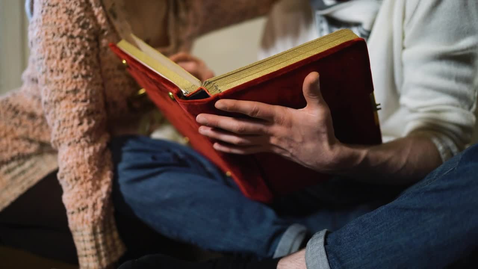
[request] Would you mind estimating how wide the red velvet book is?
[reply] 21.2 cm
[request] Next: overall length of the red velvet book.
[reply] 34.0 cm
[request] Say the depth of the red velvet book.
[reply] 64.0 cm
